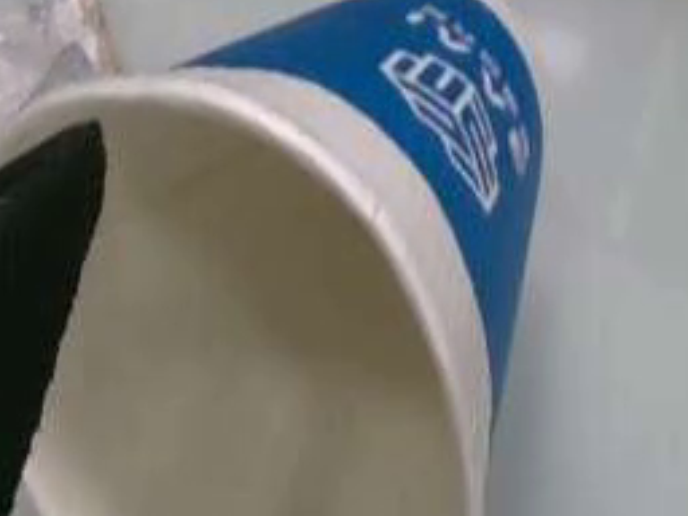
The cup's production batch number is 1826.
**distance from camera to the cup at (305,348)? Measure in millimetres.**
161mm

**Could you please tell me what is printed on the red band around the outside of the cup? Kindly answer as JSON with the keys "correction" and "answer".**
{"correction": "The band is blue, not red.", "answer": "White markings, including a line drawing"}

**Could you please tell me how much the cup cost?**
I'm sorry, but the cup's price can't be told from the photo.

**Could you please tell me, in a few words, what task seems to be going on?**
Gripping or handling a paper cup

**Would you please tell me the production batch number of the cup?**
The cup's production batch number is 1826.

